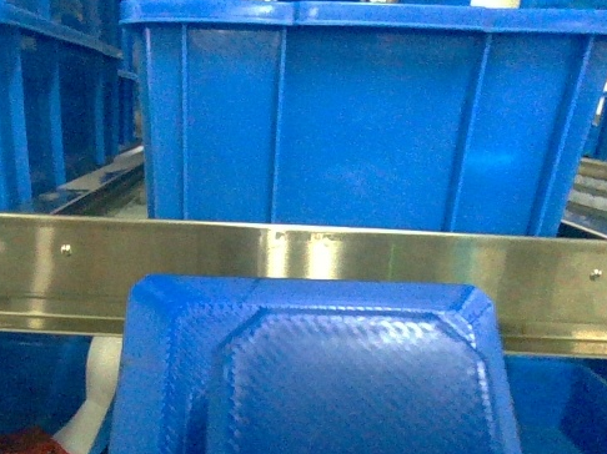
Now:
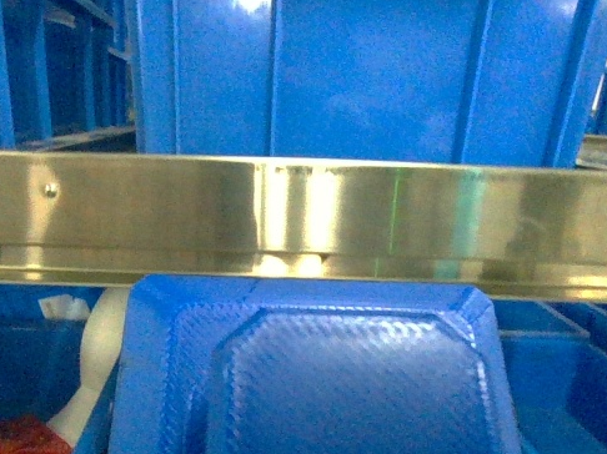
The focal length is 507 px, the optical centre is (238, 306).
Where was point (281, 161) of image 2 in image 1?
[281, 227]
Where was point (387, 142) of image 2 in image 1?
[383, 205]
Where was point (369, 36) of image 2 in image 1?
[366, 111]
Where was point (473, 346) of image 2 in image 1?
on the gripper
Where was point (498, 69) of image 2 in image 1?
[488, 141]
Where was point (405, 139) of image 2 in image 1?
[399, 202]
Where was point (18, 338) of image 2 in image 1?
[26, 352]
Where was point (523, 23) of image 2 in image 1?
[511, 100]
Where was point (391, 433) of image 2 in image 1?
on the gripper
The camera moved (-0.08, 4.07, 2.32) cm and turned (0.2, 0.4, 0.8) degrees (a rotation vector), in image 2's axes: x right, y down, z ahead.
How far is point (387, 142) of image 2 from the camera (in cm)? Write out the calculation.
Same point in image 1: (383, 205)
Lens distortion: small
Corrected for the turn = (383, 205) rotated by (-0.2, -0.4, -0.8) degrees = (378, 205)
Parallax in y = 205 - 142 = 63 px
Pixels from centre = 205 - 306 = -101 px
Depth = (focal length * move down - pixels from centre * move ahead) / parallax = (507 * 4.07 - (-101) * 2.32) / 63 = (2063.49 - (-234.32)) / 63 = 2297.81 / 63 = 36.5 cm
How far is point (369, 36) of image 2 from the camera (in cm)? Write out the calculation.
Same point in image 1: (366, 111)
Lens distortion: small
Corrected for the turn = (366, 111) rotated by (-0.2, -0.4, -0.8) degrees = (359, 112)
Parallax in y = 112 - 36 = 76 px
Pixels from centre = 112 - 306 = -194 px
Depth = (focal length * move down - pixels from centre * move ahead) / parallax = (507 * 4.07 - (-194) * 2.32) / 76 = (2063.49 - (-450.08)) / 76 = 2513.57 / 76 = 33.1 cm
